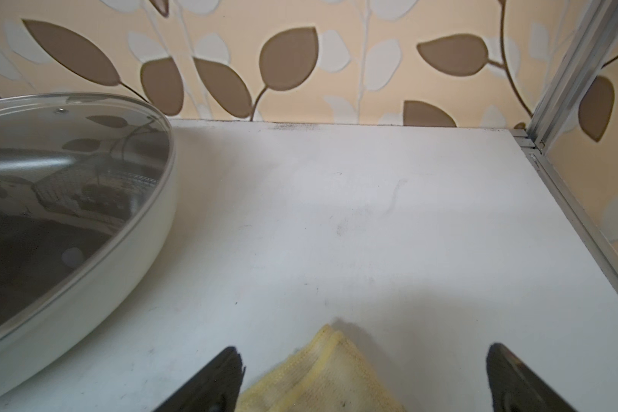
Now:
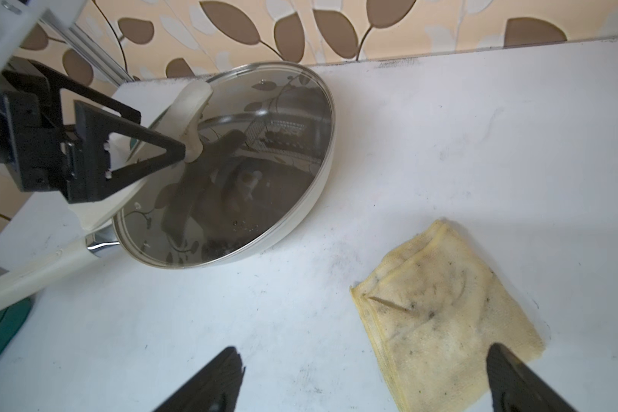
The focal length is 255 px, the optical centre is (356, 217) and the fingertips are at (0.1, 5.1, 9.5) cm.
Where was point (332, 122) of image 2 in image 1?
[166, 168]
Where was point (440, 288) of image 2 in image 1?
out of view
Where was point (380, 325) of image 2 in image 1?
out of view
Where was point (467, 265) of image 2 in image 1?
[368, 408]
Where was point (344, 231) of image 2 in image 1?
[173, 354]
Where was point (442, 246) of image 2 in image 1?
[331, 372]
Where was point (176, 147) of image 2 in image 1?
out of view
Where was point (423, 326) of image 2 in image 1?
out of view
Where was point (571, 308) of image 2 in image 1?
out of view
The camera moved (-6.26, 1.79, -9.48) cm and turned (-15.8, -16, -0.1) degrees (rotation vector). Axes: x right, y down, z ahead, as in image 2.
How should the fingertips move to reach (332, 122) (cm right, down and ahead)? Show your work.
Match in image 1: (166, 168)
Lens distortion: small
Without the rotation = (166, 168) rotated by (15.8, 16, 0.1) degrees = (249, 102)
Disparity in x = 249 - 332 = -83 px
Pixels from centre = 249 - 356 = -107 px
Depth = (focal length × move right - pixels from centre × move ahead) / disparity = (255 × (-6.26) - (-107) × (-9.48)) / (-83) = (-1596.3 - 1014.36) / (-83) = -2610.66 / (-83) = 31.5 cm
Right of the camera ≈ -2.9 cm
Down from the camera ≈ -10.8 cm
Offset = (right, down, depth) - fingertips = (-2.9, -10.8, 31.5) - (0.1, 5.1, 9.5) = (-3.0, -15.9, 22.0) cm
Between the fingers? no
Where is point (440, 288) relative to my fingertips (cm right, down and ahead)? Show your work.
Match in image 1: out of view, so can't triangulate
Depth ≈ 27.0 cm
Right of the camera ≈ 8.9 cm
Down from the camera ≈ 7.1 cm
Offset = (right, down, depth) - fingertips = (8.9, 7.1, 27.0) - (0.1, 5.1, 9.5) = (8.8, 2.0, 17.5) cm
Between the fingers? no
